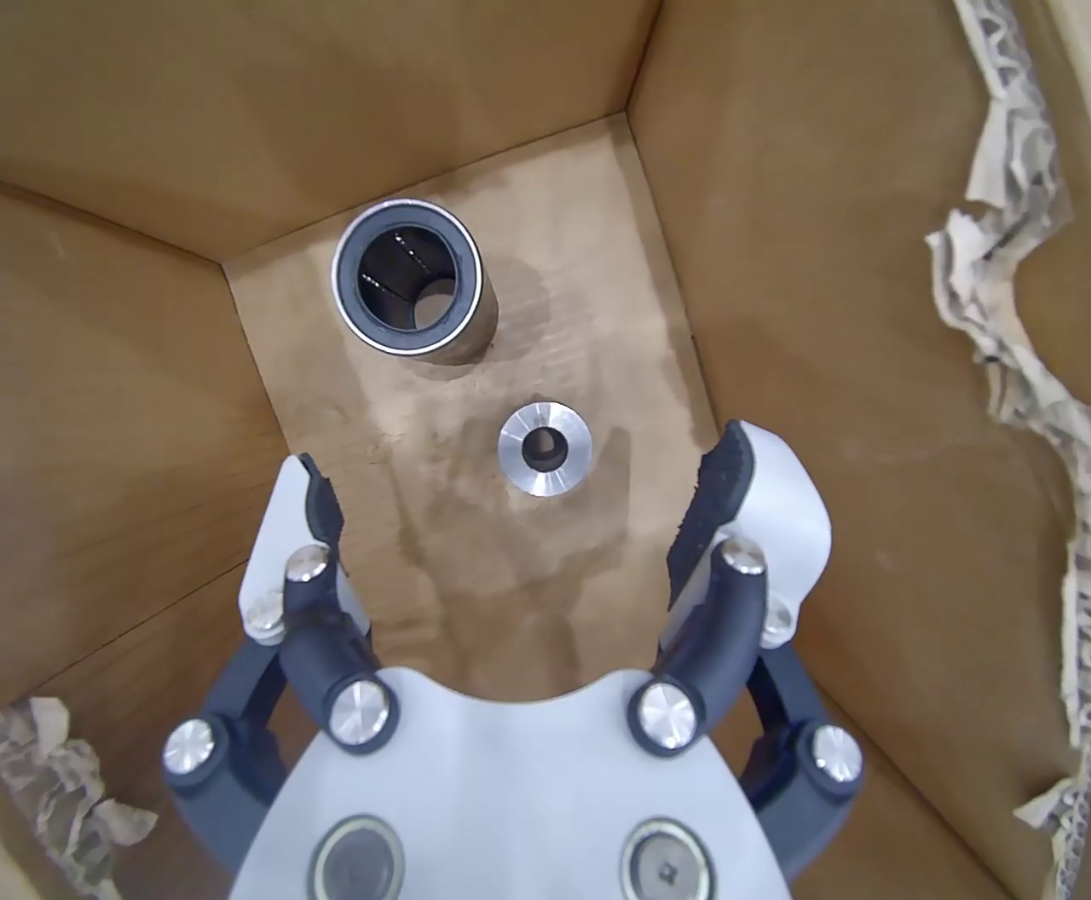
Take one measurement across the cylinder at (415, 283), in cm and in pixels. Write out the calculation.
Physical size ≈ 5.2 cm
Opposite edges: (404, 358), (429, 202)
Apparent size = √((429 − 404)² + (358 − 202)²) = 158 px
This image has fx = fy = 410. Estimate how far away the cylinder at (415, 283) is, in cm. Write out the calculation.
Distance = focal length × physical size / apparent size = 410 × 5.2 / 158 = 13.5 cm
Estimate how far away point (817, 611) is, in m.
0.16
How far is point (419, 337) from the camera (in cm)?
13.6
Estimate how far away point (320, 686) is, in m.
0.06
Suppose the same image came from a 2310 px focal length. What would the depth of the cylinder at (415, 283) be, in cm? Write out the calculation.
Distance = focal length × physical size / apparent size = 2310 × 5.2 / 158 = 76.0 cm
